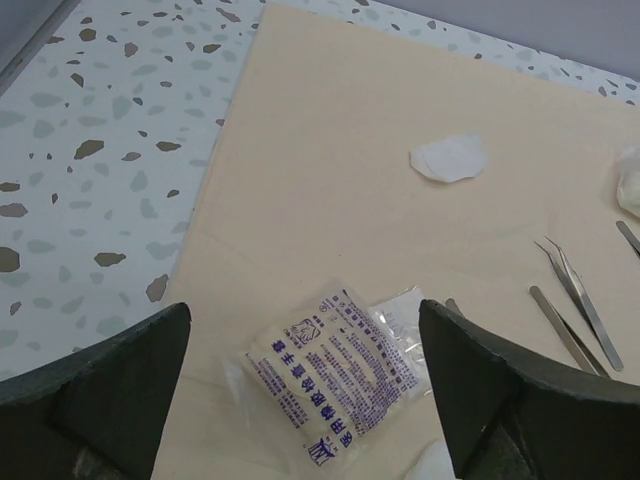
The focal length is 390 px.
Prompt: In three-dimensional space, how far apart are the printed packet seen at (335, 385) and point (409, 311)? Answer in a sentence.
Response: I'd say 8.8 cm.

Prompt: Does point (450, 37) lie farther from the camera than the printed packet seen at (335, 385)?
Response: yep

Prompt: dist point (219, 388) to point (625, 68)? Tell me briefly.
Response: 64.5 cm

